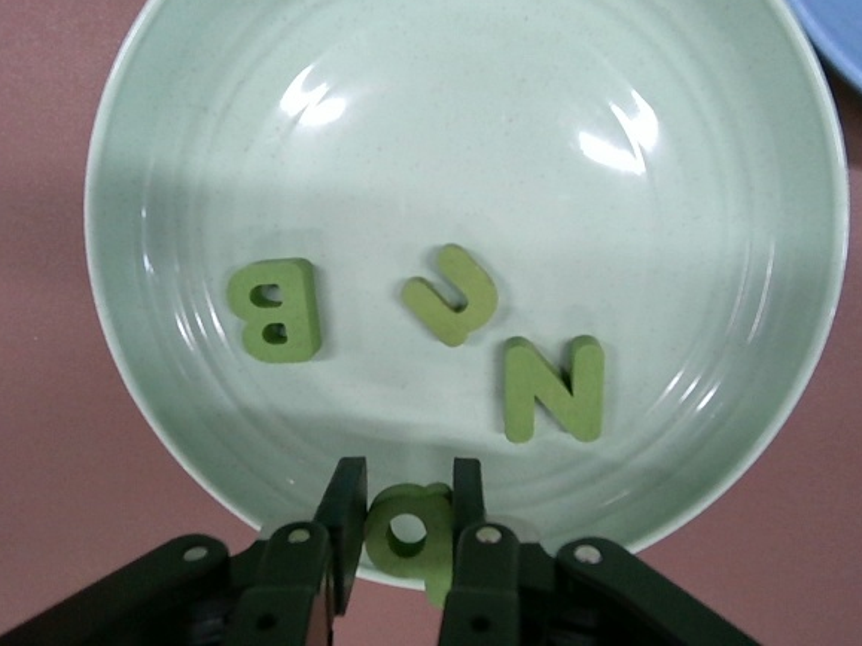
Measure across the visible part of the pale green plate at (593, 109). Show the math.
Physical size ≈ 19.6 cm
Edge pixels: (88, 240), (846, 240)
Apparent size = 846 - 88 = 758 px
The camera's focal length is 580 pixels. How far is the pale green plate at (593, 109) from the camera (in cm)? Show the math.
Depth = focal length × physical size / apparent size = 580 × 19.6 / 758 = 15.0 cm
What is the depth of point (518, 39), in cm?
15.8
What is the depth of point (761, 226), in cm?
15.8
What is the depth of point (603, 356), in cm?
17.1
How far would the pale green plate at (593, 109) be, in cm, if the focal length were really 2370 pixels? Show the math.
Depth = focal length × physical size / apparent size = 2370 × 19.6 / 758 = 61.3 cm
